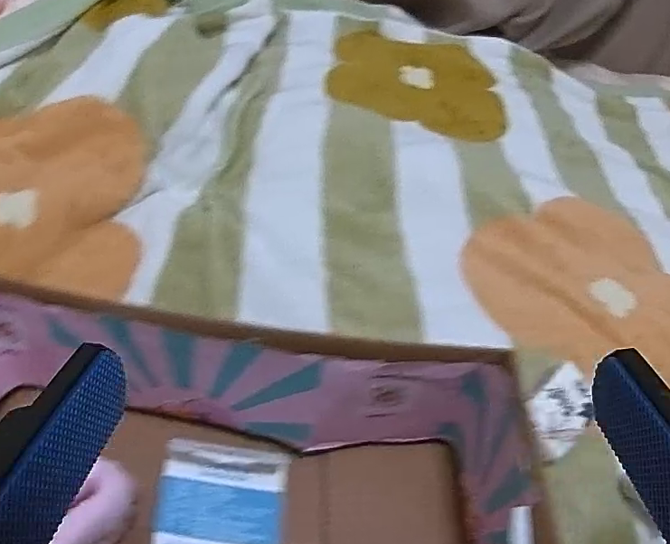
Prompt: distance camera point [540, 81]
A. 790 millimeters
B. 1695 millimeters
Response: A

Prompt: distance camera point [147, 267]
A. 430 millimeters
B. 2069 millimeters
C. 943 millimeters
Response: A

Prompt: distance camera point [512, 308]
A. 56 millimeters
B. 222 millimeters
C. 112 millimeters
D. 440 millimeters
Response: D

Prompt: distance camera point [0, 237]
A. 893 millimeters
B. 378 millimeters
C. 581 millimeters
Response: B

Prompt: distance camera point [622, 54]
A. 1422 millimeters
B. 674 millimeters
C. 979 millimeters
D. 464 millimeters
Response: C

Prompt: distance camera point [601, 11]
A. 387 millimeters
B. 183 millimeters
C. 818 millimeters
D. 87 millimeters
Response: C

